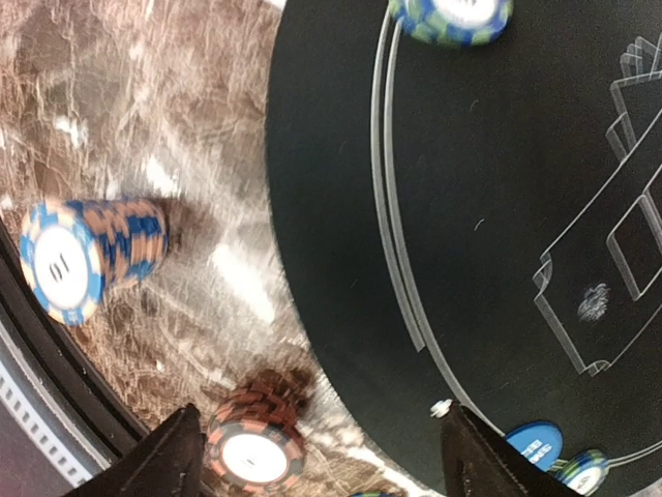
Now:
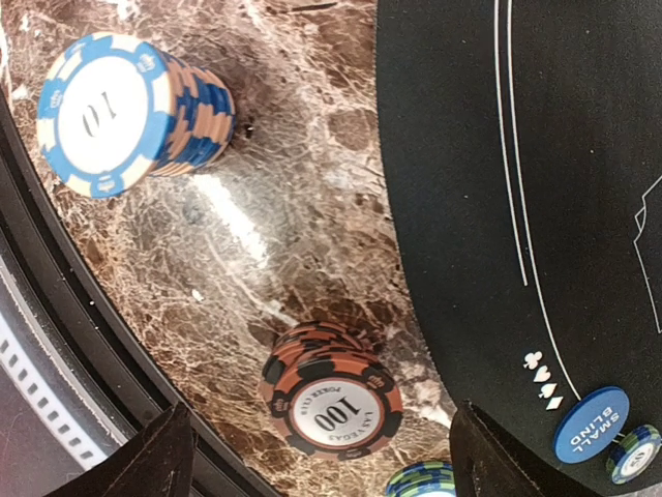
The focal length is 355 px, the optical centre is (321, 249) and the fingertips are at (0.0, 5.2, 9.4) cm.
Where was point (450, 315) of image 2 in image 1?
[356, 375]
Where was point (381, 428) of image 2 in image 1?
[288, 469]
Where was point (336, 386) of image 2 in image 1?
[251, 439]
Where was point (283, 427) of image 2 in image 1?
[220, 467]
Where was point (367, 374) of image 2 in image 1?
[267, 432]
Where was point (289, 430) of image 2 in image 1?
[224, 469]
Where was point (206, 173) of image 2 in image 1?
[153, 278]
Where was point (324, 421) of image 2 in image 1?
[248, 464]
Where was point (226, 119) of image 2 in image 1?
[157, 241]
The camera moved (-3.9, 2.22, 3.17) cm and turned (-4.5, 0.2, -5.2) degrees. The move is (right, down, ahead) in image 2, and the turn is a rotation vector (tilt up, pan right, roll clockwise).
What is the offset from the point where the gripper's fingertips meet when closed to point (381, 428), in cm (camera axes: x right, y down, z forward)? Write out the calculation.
Match in image 1: (288, 469)
Lens distortion: too large to triangulate
Estimated depth ~ 9.6 cm
Right of the camera ~ 1.8 cm
Down from the camera ~ 5.4 cm
From the fingertips = (right, down, depth) - fingertips = (1.8, 5.4, 9.6) - (0.0, 5.2, 9.4) = (1.8, 0.2, 0.2) cm
Between the fingers? yes
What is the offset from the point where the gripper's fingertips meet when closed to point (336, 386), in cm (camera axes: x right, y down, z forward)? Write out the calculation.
Match in image 1: (251, 439)
Lens distortion: too large to triangulate
Estimated depth ~ 9.4 cm
Right of the camera ~ 0.4 cm
Down from the camera ~ 3.8 cm
From the fingertips = (right, down, depth) - fingertips = (0.4, 3.8, 9.4) - (0.0, 5.2, 9.4) = (0.4, -1.4, 0.0) cm
Between the fingers? maybe
